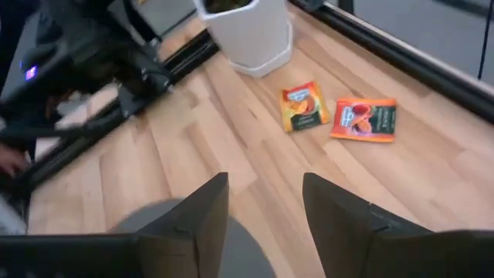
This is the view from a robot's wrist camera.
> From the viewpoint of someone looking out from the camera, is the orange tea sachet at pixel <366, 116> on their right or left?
Right.
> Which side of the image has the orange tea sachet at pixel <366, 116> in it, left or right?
Right.
